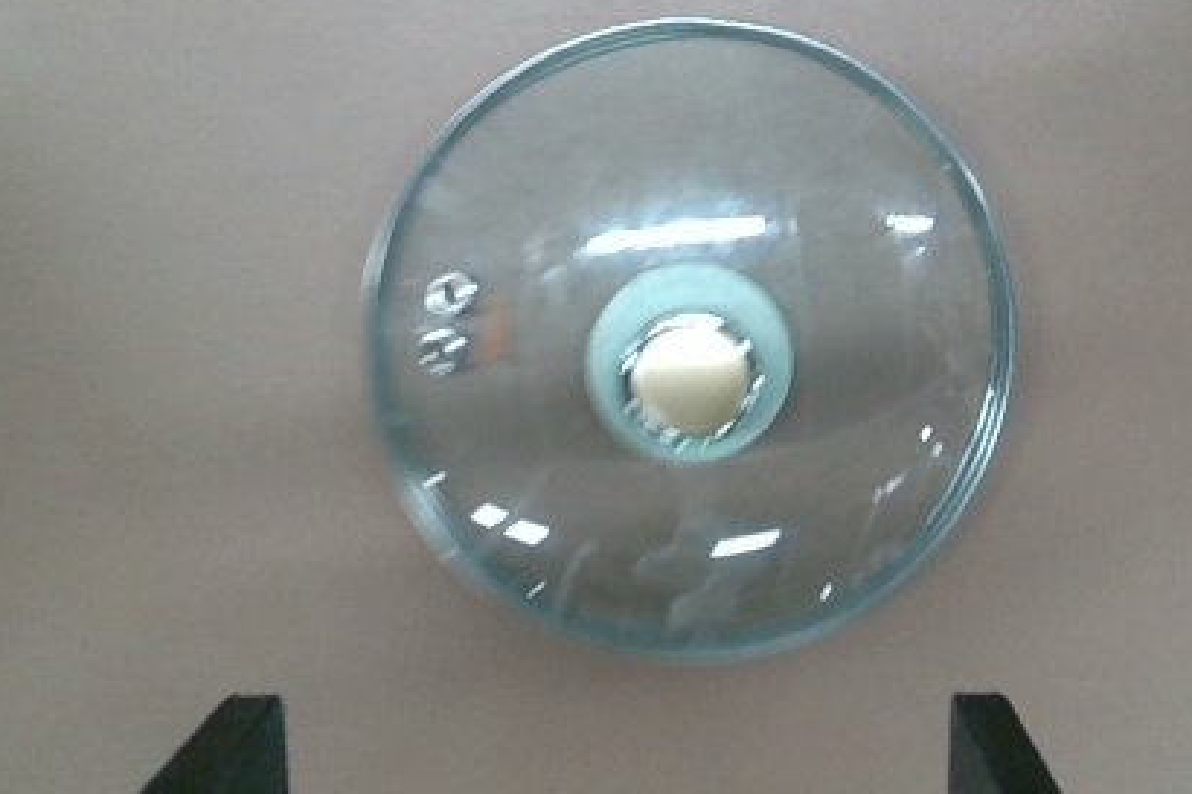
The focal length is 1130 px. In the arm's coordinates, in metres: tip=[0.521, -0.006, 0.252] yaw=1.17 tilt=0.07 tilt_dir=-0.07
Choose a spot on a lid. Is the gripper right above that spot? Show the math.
Lid: pixel (690, 181)
Spot straight below the gripper: (647, 377)
Error right in the image ≈ 0.017 m
Error up in the image ≈ 0.064 m
Image right, in the arm's axes = (cos(yaw), sin(yaw)) = (cos(1.17), sin(1.17)) = (0.390, 0.921)
Image up, in the arm's axes = (-sin(yaw), cos(yaw)) = (-0.921, 0.390)
Move = error right × image right + error up × image up = 0.017 × (0.390, 0.921) + 0.064 × (-0.921, 0.390) = (-0.052, 0.041) m
Goal = tip + move = (0.521, -0.006) + (-0.052, 0.041) = (0.469, 0.035) m
Length of the move = √((-0.052)² + 0.041²) = 0.066 m
Lined up (within 0.02 m)? 0.066 ≥ 0.02, so no
